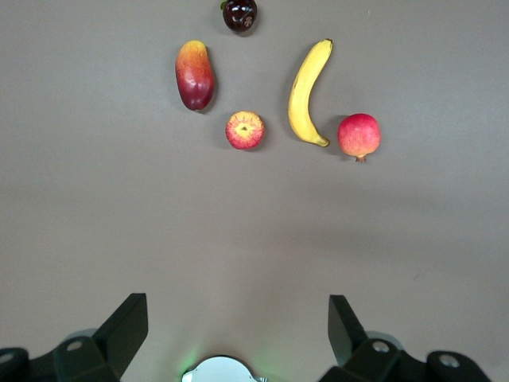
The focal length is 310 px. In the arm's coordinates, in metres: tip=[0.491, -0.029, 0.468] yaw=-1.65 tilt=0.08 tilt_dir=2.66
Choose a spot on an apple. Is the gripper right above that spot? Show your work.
Apple: at (245, 131)
Spot straight below the gripper: (259, 186)
Offset right in the picture ≈ -0.022 m
Offset up in the picture ≈ 0.109 m
Picture right, in the arm's axes = (cos(yaw), sin(yaw)) = (cos(-1.65), sin(-1.65)) = (-0.079, -0.997)
Picture up, in the arm's axes = (-sin(yaw), cos(yaw)) = (0.997, -0.079)
Move = offset right × picture right + offset up × picture up = -0.022 × (-0.079, -0.997) + 0.109 × (0.997, -0.079) = (0.110, 0.013) m
New position = tip + move = (0.491, -0.029) + (0.110, 0.013) = (0.601, -0.016) m
Distance to move = √(0.110² + 0.013²) = 0.111 m
Lined up (within 0.02 m)? 0.111 ≥ 0.02, so no
